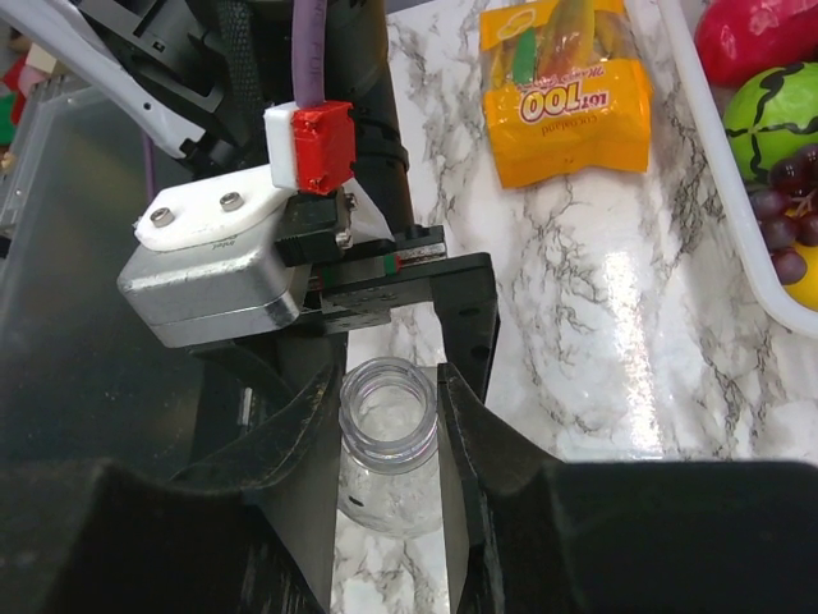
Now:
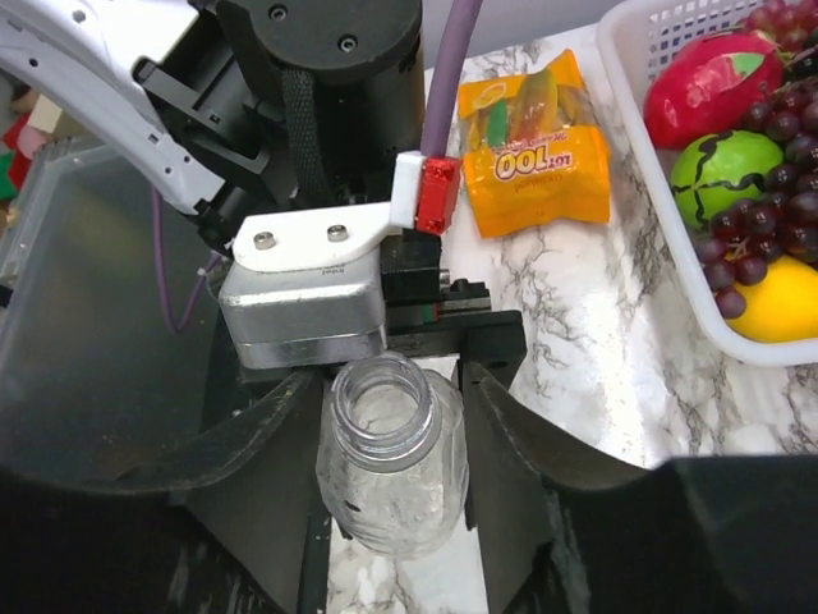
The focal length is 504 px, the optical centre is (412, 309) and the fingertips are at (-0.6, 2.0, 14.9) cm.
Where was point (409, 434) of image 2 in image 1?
[416, 441]
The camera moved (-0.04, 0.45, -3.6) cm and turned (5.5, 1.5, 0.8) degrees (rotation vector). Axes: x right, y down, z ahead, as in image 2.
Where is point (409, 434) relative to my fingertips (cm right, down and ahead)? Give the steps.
In image 1: (416, 441)
Lens distortion: small
Without the rotation = (416, 441) rotated by (-5.5, -1.5, -0.8) degrees = (405, 494)
Parallax in y = 494 − 434 = 60 px
Pixels from centre = 494 − 309 = 185 px
Depth = (focal length × move down − pixels from centre × move ahead) / parallax = (504 × 0.45 − 185 × (-3.6)) / 60 = (226.8 − (-666)) / 60 = 892.8 / 60 = 14.9 cm
Right of the camera = (x − centre x) × depth / focal length = (409 − 412) × 14.9 / 504 = -0.1 cm
Down from the camera = (y − centre y) × depth / focal length = (434 − 309) × 14.9 / 504 = 3.7 cm
From the fingertips = (right, down, depth) − fingertips = (-0.1, 3.7, 14.9) − (-0.6, 2.0, 14.9) = (0.5, 1.7, 0.0) cm
Would closing now pinch that exact spot? maybe
